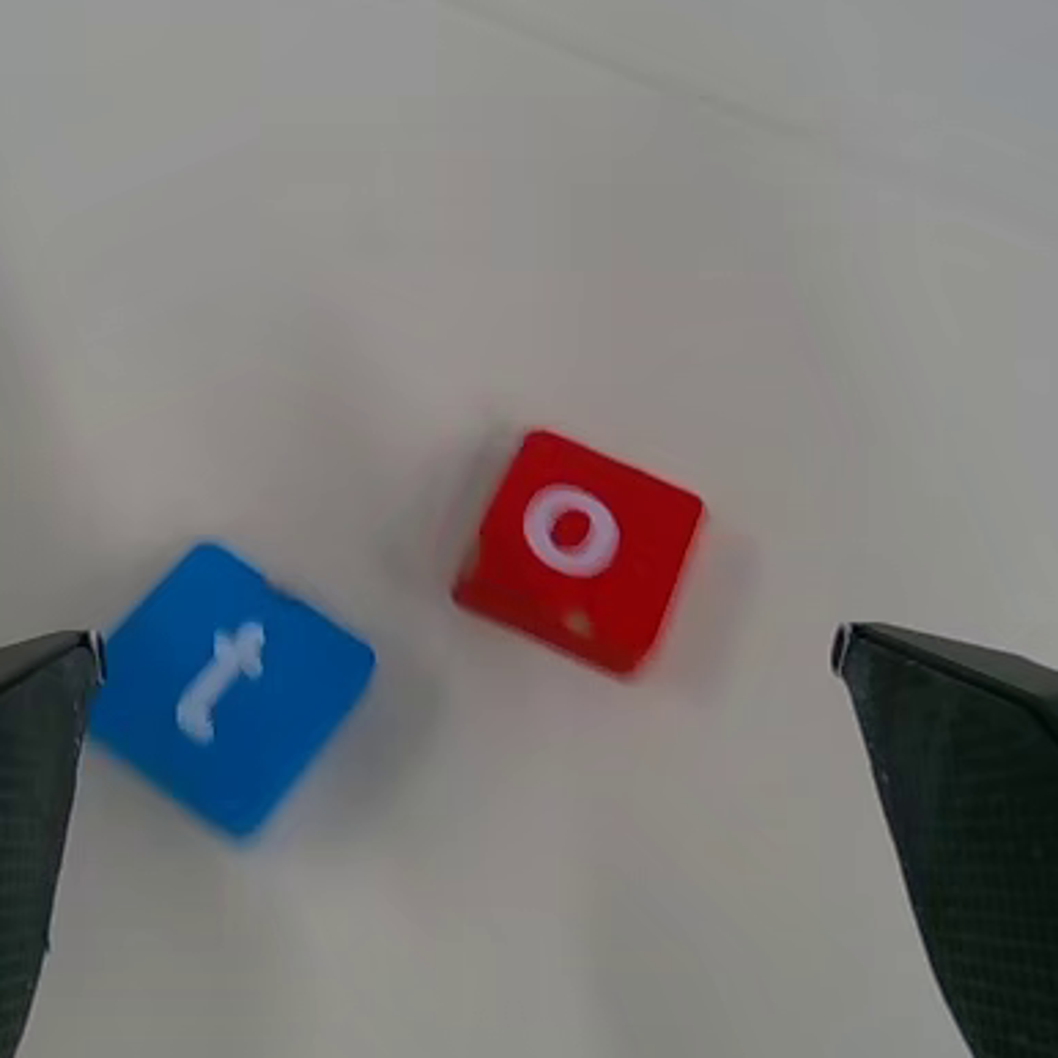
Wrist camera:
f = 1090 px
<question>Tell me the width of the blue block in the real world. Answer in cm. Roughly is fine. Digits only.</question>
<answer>4</answer>
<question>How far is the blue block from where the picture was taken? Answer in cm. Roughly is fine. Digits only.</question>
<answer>16</answer>
